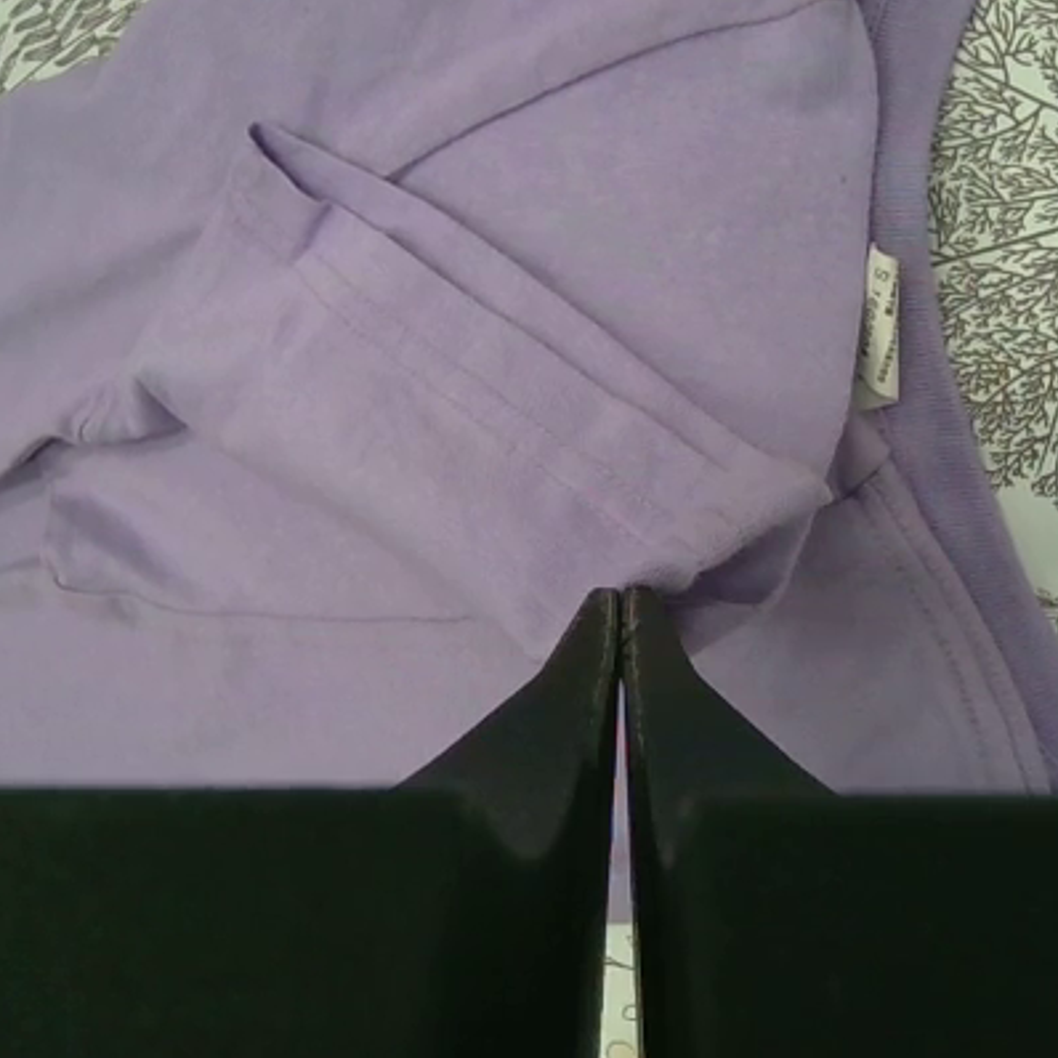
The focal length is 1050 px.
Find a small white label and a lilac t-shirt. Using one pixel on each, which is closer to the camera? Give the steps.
Small white label: at (881, 317), depth ~ 20.2 cm
Lilac t-shirt: at (237, 392), depth ~ 24.8 cm
Comparison: 20.2 < 24.8
Closer: small white label
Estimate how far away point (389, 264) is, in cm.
23.3
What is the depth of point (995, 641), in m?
0.205
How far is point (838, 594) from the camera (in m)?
0.214
